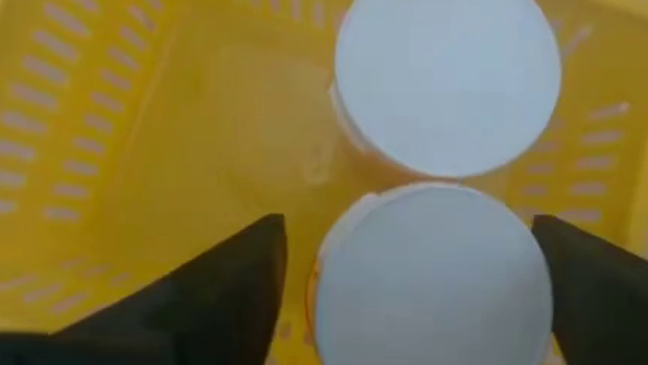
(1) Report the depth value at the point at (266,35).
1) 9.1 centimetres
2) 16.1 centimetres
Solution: 2)
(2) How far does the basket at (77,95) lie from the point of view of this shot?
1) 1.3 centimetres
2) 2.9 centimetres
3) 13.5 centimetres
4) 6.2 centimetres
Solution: 3)
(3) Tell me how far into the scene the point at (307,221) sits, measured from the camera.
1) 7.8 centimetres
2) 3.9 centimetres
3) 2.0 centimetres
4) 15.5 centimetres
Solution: 4)
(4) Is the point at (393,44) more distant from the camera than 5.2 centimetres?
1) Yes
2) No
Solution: 1)
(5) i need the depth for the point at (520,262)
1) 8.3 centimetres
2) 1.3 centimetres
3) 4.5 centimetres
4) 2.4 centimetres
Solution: 1)
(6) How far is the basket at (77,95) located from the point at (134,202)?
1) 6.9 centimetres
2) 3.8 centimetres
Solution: 2)
